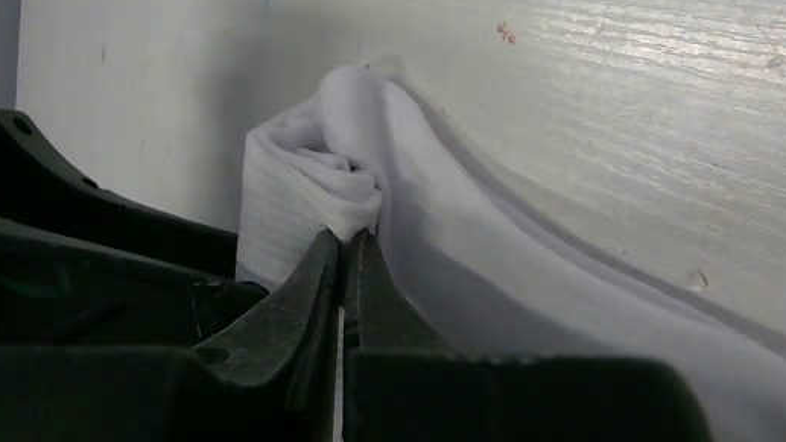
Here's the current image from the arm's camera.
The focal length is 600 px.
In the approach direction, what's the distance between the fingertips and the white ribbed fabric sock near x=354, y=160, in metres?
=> Roughly 0.02 metres ahead of the tips.
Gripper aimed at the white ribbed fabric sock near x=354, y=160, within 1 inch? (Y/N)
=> Y
